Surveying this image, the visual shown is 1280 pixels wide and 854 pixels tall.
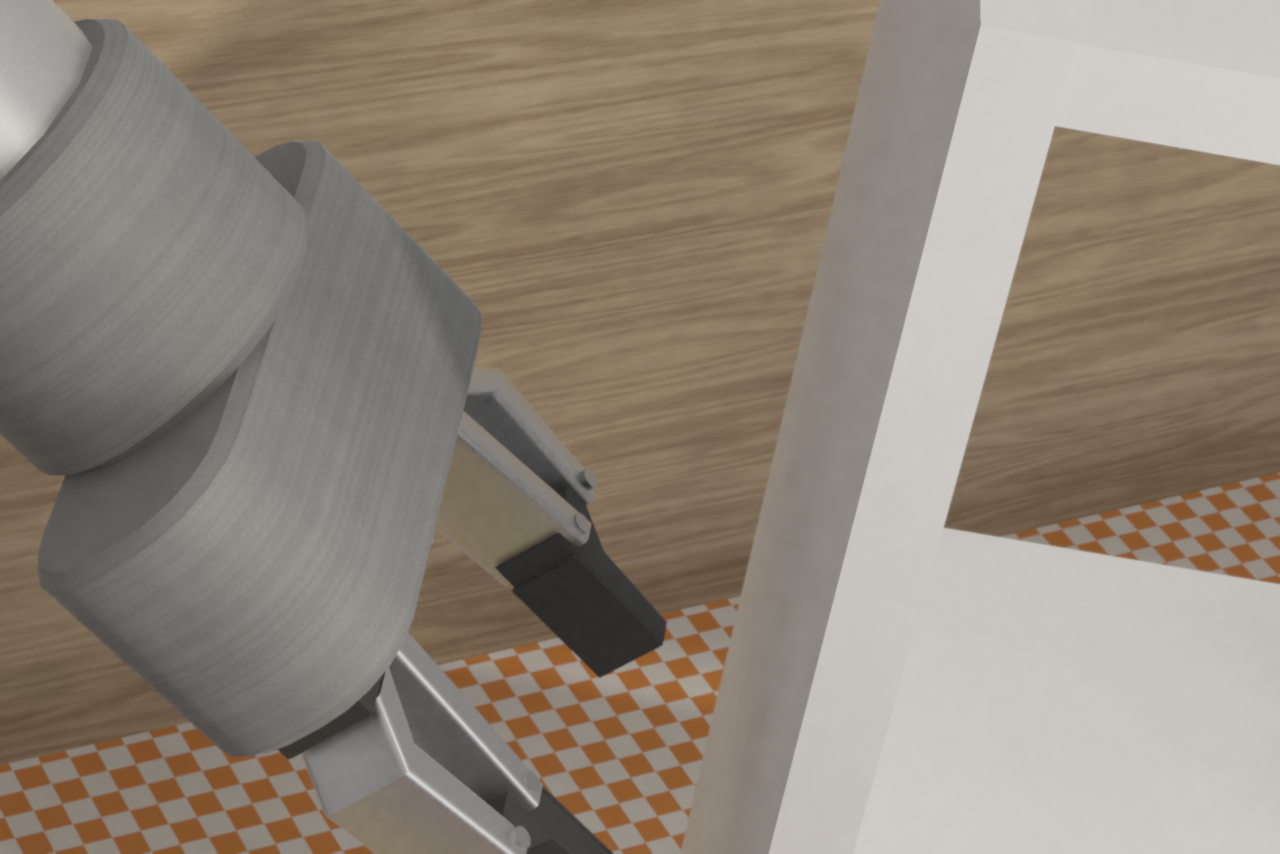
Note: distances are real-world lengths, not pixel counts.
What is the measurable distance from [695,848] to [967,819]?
11.5 cm

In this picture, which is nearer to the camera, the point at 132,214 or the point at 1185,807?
the point at 132,214

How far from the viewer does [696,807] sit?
828 mm

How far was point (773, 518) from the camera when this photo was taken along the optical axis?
2.461ft

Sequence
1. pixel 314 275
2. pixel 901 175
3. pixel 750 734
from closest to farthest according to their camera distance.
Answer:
pixel 901 175 < pixel 314 275 < pixel 750 734

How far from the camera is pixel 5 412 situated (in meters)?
0.638

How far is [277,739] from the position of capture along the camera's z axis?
2.095 ft

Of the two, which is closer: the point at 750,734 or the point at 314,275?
the point at 314,275

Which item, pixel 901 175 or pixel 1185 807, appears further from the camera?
pixel 1185 807

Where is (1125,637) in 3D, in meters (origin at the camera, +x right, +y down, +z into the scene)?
(0.107, 0.047, 0.765)

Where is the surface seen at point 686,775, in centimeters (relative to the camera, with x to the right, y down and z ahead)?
(1.4, 10.6, 104.8)

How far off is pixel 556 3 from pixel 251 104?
0.093 metres

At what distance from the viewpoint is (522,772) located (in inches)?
26.45

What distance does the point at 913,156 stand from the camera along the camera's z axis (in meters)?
0.595

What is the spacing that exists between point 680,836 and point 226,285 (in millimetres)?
432

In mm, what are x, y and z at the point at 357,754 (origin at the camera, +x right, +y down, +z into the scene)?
(-53, 61, 648)

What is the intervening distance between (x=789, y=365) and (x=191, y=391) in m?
0.498

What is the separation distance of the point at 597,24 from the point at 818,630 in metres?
0.396

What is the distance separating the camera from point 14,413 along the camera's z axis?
637 millimetres

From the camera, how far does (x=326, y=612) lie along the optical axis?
2.059 ft

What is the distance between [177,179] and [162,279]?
19mm

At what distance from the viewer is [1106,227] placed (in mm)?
1144

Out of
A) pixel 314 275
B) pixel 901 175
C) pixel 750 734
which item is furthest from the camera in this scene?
pixel 750 734
